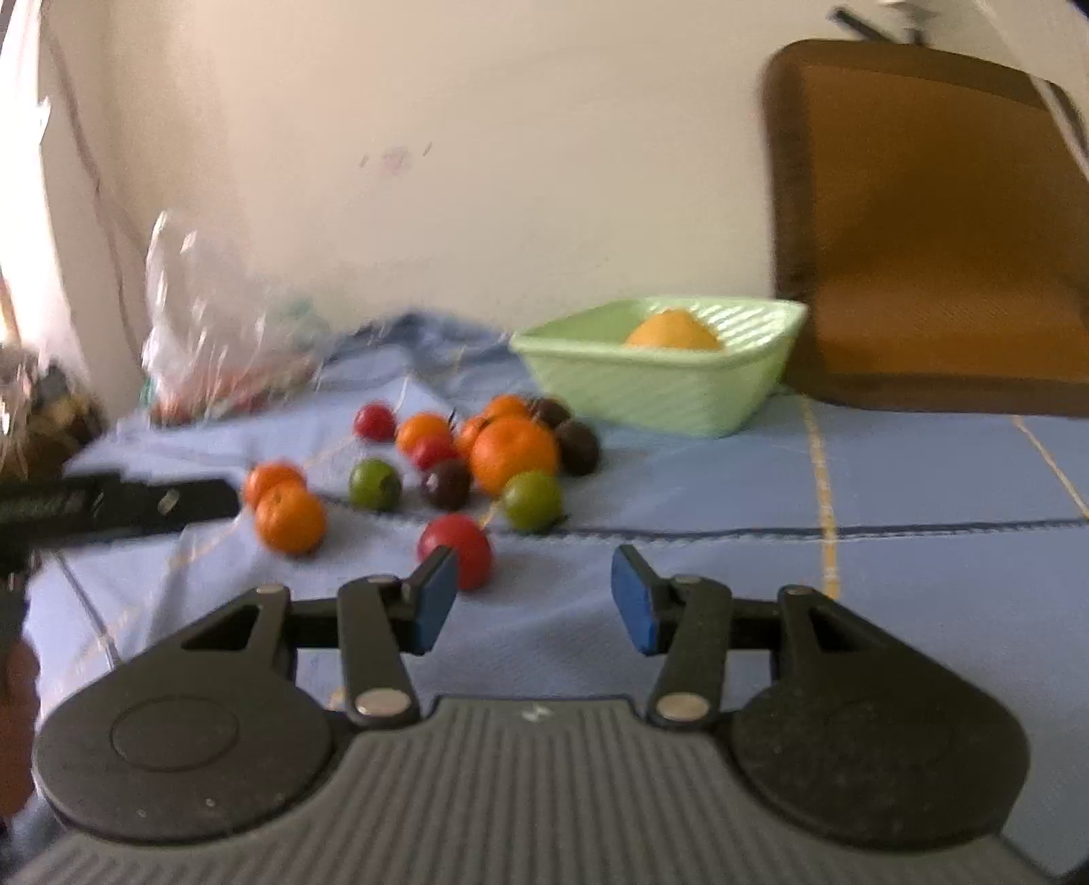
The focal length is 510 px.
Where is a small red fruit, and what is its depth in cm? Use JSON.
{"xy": [455, 533], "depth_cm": 19.3}
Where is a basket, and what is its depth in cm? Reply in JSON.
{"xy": [580, 361], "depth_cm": 29.1}
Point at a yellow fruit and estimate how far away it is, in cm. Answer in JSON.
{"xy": [674, 327], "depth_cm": 27.6}
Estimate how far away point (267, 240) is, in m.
0.53
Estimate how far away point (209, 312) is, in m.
0.44
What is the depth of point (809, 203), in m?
0.33
